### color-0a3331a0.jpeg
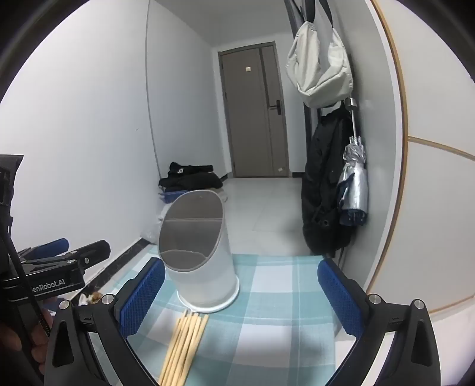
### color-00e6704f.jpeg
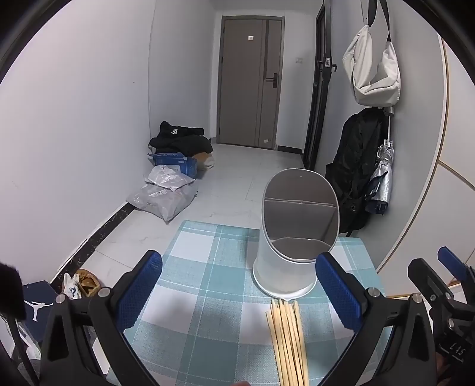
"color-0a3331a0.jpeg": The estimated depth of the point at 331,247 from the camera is 20.7 inches.
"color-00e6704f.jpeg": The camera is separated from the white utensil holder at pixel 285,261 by 8.4 inches.
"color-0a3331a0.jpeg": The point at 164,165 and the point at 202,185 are 15.5 inches apart.
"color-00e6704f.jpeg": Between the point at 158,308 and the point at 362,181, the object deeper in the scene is the point at 362,181.
